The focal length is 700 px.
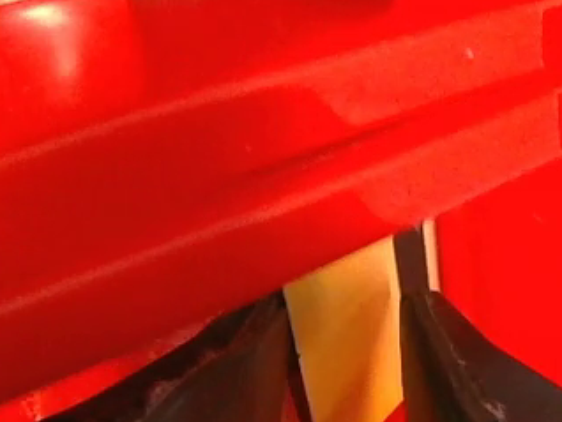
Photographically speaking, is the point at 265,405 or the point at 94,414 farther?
the point at 265,405

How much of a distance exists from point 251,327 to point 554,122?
5.7 cm

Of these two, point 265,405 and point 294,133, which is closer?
point 294,133

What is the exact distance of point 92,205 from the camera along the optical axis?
6.5 cm

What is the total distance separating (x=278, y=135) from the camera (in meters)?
0.070

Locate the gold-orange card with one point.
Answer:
(345, 350)

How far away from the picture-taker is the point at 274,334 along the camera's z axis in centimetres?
12.8

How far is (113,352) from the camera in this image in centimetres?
7.0

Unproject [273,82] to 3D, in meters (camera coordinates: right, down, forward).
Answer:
(-0.001, -0.012, 0.068)

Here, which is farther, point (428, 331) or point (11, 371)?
point (428, 331)

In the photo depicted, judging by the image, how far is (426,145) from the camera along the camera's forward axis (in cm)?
7.5

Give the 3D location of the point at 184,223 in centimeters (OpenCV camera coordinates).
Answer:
(-0.9, 0.1, 6.8)

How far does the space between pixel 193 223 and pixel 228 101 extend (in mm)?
12

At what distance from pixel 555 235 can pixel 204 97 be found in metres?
0.090

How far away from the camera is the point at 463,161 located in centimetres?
7.8

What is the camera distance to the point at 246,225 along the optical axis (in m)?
0.070

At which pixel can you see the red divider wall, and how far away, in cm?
(235, 147), 6.8 cm

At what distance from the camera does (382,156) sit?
74 mm
